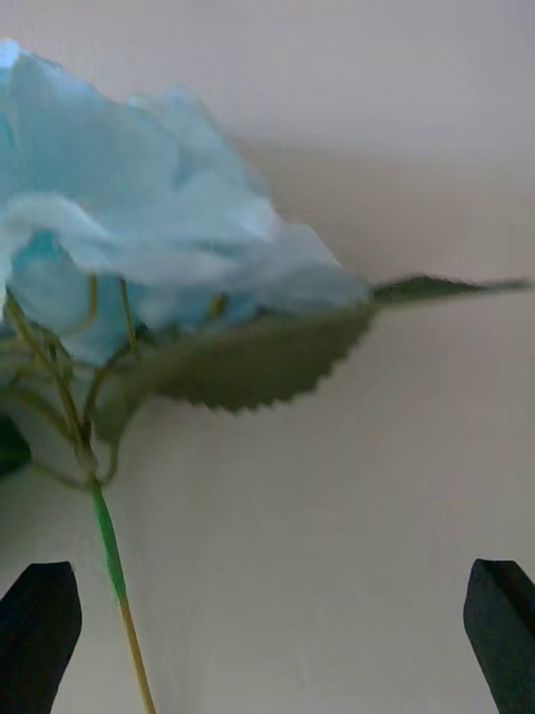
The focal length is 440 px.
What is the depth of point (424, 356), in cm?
13.6
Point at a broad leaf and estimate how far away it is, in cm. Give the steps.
Location: (295, 353)
Endpoints: (106, 399), (358, 338)
Span in pixels = sqrt((358 - 106)^2 + (399 - 338)^2) = 259 px
True span ≈ 8.5 cm
Depth = focal length * true span / span in pixels = 440 * 8.5 / 259 = 14.4 cm
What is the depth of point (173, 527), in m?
0.144
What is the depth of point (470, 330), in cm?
13.4
